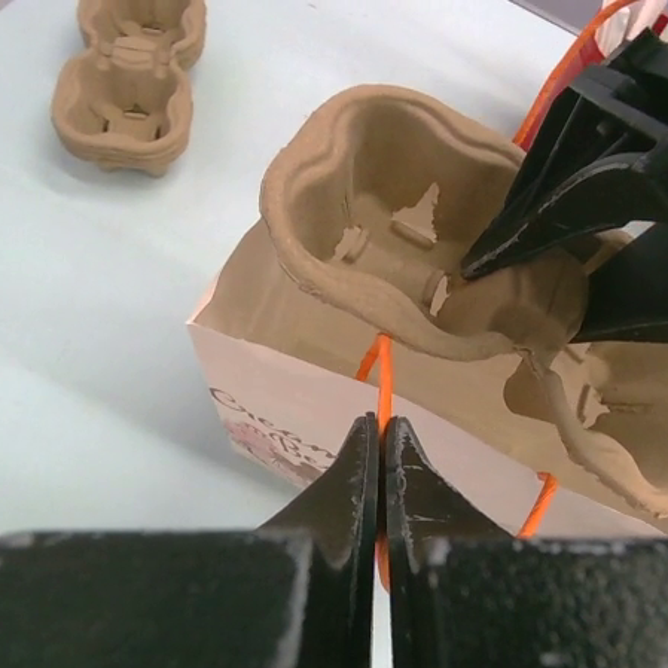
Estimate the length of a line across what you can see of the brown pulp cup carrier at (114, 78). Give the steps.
Physical size ≈ 10.4 cm
Edges: (62, 70), (191, 90)
Apparent size = √((191 − 62)² + (90 − 70)²) = 131 px
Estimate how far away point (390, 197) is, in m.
0.24
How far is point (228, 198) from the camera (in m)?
0.54
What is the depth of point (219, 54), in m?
0.60
